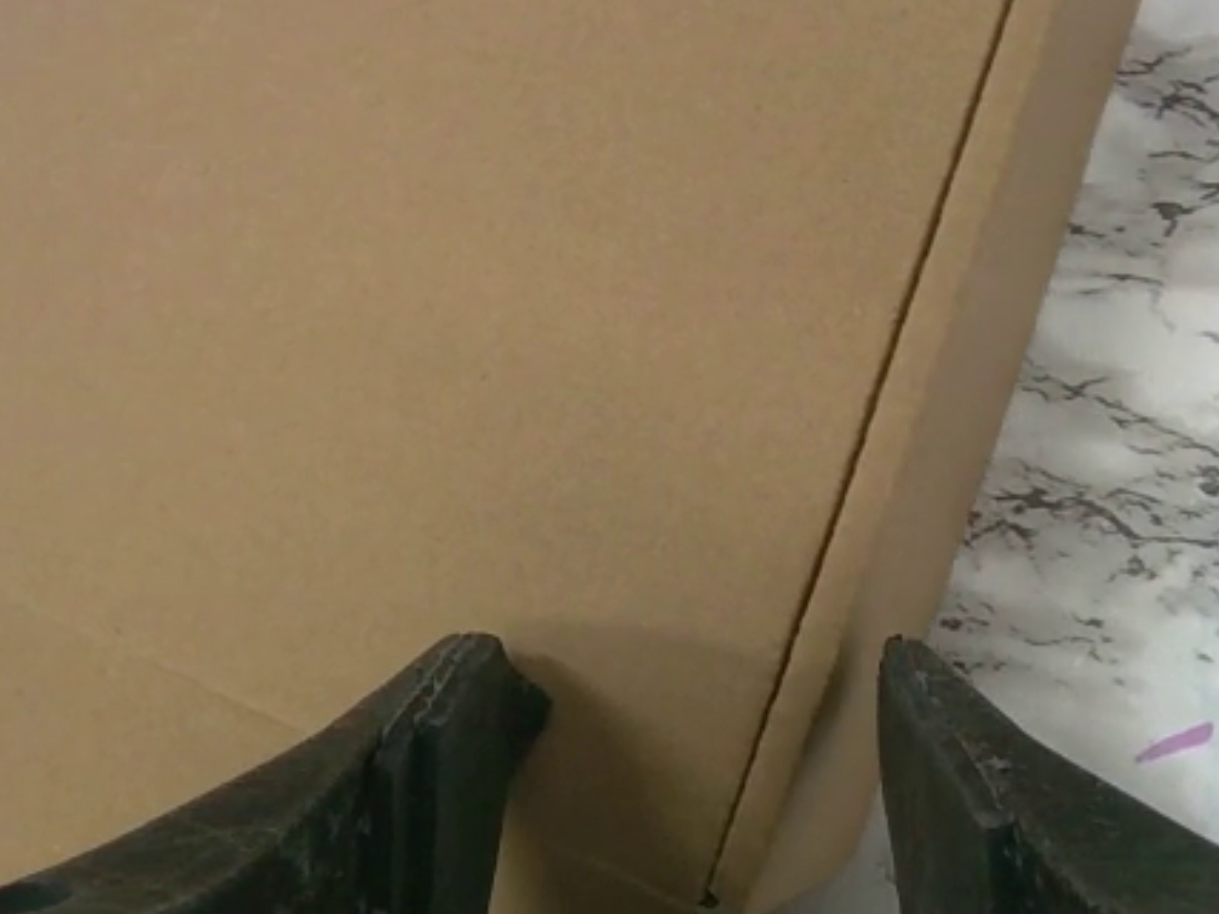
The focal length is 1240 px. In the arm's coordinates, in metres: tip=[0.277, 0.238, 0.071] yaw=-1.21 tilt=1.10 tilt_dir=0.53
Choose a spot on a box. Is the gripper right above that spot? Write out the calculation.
Box: pixel (358, 218)
Where the gripper would land: (689, 667)
Gap right in the image ≈ -0.044 m
Gap up in the image ≈ 0.061 m
Image right, in the arm's axes = (cos(yaw), sin(yaw)) = (cos(-1.21), sin(-1.21)) = (0.353, -0.936)
Image up, in the arm's axes = (-sin(yaw), cos(yaw)) = (0.936, 0.353)
Move = gap right × image right + gap up × image up = -0.044 × (0.353, -0.936) + 0.061 × (0.936, 0.353) = (0.042, 0.063) m
Goal = tip + move = (0.277, 0.238) + (0.042, 0.063) = (0.319, 0.301) m
Length of the move = √(0.042² + 0.063²) = 0.076 m
Lined up (within 0.02 m)? 0.076 ≥ 0.02, so no
